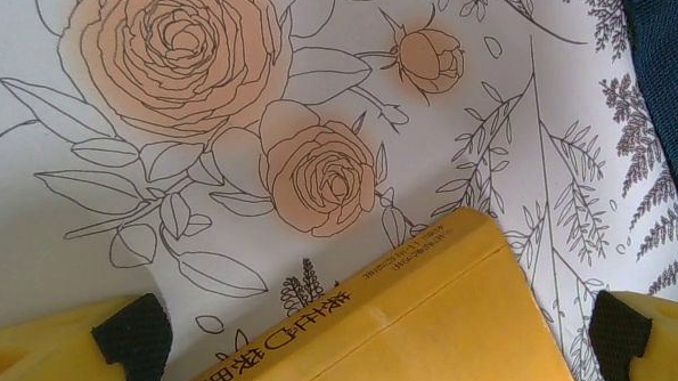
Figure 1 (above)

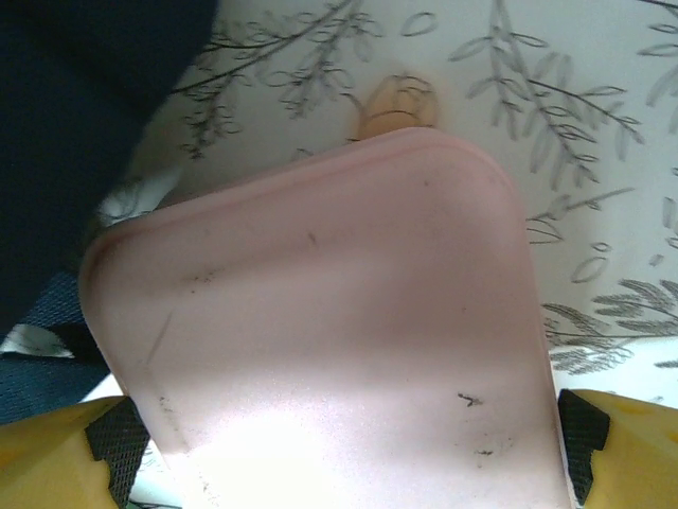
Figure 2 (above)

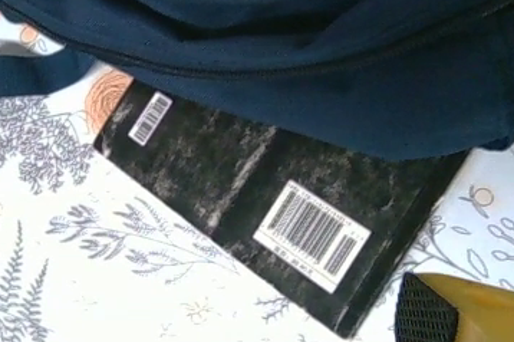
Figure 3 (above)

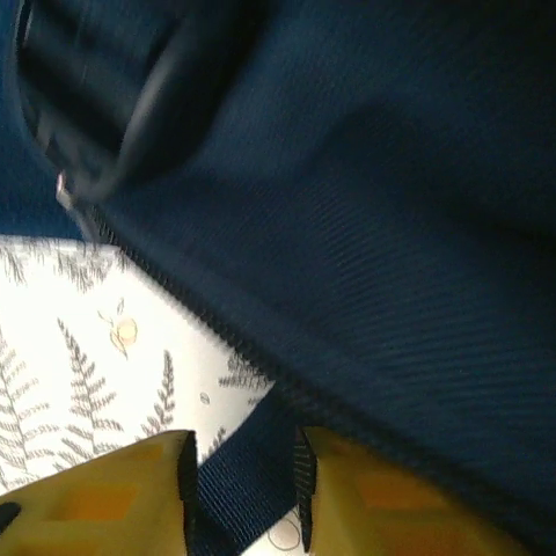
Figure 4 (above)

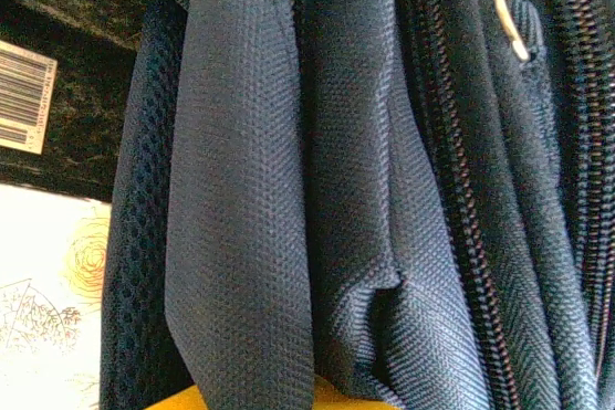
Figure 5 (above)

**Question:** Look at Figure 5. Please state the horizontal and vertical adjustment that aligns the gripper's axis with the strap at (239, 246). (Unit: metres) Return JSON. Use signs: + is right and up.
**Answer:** {"right_m": -0.006, "up_m": 0.040}

